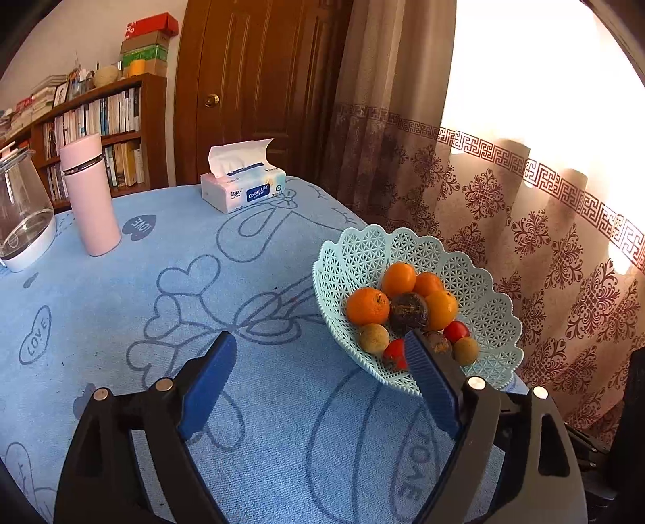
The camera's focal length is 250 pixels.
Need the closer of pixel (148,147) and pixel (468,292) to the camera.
pixel (468,292)
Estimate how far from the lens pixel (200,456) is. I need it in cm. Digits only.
11.3
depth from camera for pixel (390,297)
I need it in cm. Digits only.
25.0
